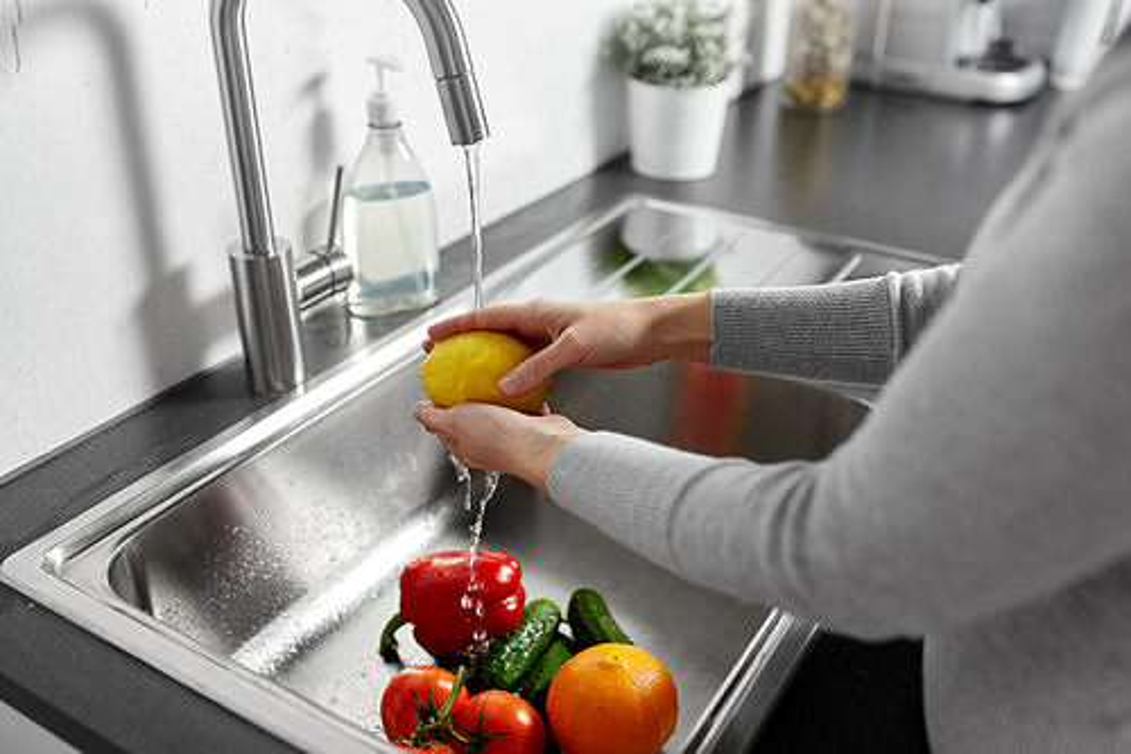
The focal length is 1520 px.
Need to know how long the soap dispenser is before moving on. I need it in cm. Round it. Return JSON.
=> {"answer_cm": 20}
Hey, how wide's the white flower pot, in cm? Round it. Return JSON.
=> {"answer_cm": 12}
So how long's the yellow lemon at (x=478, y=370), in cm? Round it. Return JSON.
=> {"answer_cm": 8}
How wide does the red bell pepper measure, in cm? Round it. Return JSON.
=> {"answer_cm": 7}
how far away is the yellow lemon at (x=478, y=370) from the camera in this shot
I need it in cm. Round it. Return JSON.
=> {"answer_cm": 96}
